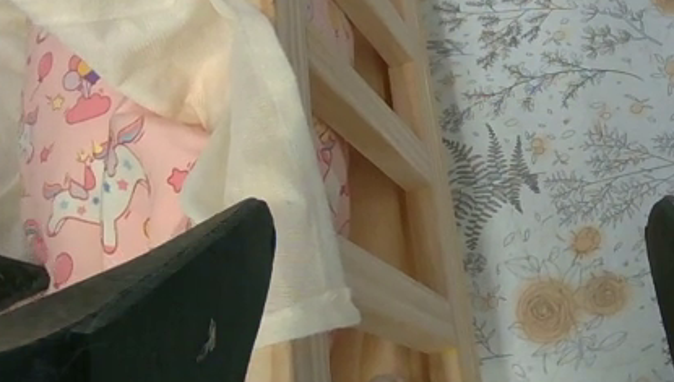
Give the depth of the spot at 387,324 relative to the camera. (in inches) 11.8 inches
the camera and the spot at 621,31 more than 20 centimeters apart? Yes
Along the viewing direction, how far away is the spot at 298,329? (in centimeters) 21.5 centimeters
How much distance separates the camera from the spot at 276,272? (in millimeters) 222 millimeters
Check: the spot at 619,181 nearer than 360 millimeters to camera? No
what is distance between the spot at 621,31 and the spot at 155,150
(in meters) 0.384 meters
